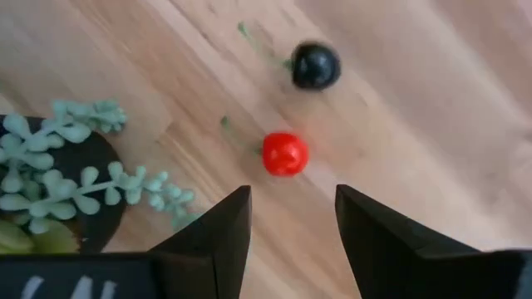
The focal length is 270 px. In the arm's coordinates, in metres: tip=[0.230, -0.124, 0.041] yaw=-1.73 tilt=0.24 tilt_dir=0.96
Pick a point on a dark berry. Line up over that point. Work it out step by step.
Dark berry: at (316, 66)
Going straight down, the gripper lands at: (306, 166)
Gap right in the image ≈ 0.004 m
Gap up in the image ≈ 0.051 m
Image right, in the arm's axes = (cos(yaw), sin(yaw)) = (cos(-1.73), sin(-1.73)) = (-0.159, -0.987)
Image up, in the arm's axes = (-sin(yaw), cos(yaw)) = (0.987, -0.159)
Move = gap right * image right + gap up * image up = 0.004 * (-0.159, -0.987) + 0.051 * (0.987, -0.159) = (0.050, -0.012) m
New position = tip + move = (0.230, -0.124) + (0.050, -0.012) = (0.280, -0.136) m
Length of the move = sqrt(0.050^2 + (-0.012)^2) = 0.051 m
Lined up to begin with (within 0.02 m)? 0.051 >= 0.02, so no
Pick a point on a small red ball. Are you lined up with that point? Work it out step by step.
Small red ball: at (285, 155)
Going straight down, the gripper lands at: (306, 166)
Gap right in the image ≈ -0.011 m
Gap up in the image ≈ 0.006 m
Image right, in the arm's axes = (cos(yaw), sin(yaw)) = (cos(-1.73), sin(-1.73)) = (-0.159, -0.987)
Image up, in the arm's axes = (-sin(yaw), cos(yaw)) = (0.987, -0.159)
Move = gap right * image right + gap up * image up = -0.011 * (-0.159, -0.987) + 0.006 * (0.987, -0.159) = (0.008, 0.010) m
New position = tip + move = (0.230, -0.124) + (0.008, 0.010) = (0.238, -0.114) m
Length of the move = sqrt(0.008^2 + 0.010^2) = 0.013 m
Lined up (within 0.02 m)? 0.013 < 0.02, so yes
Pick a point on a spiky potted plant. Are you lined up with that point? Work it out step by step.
Spiky potted plant: at (50, 179)
Going straight down, the gripper lands at: (306, 166)
Gap right in the image ≈ -0.108 m
Gap up in the image ≈ 0.003 m
Image right, in the arm's axes = (cos(yaw), sin(yaw)) = (cos(-1.73), sin(-1.73)) = (-0.159, -0.987)
Image up, in the arm's axes = (-sin(yaw), cos(yaw)) = (0.987, -0.159)
Move = gap right * image right + gap up * image up = -0.108 * (-0.159, -0.987) + 0.003 * (0.987, -0.159) = (0.020, 0.106) m
New position = tip + move = (0.230, -0.124) + (0.020, 0.106) = (0.250, -0.018) m
Length of the move = sqrt(0.020^2 + 0.106^2) = 0.108 m
Lined up (within 0.02 m)? 0.108 >= 0.02, so no
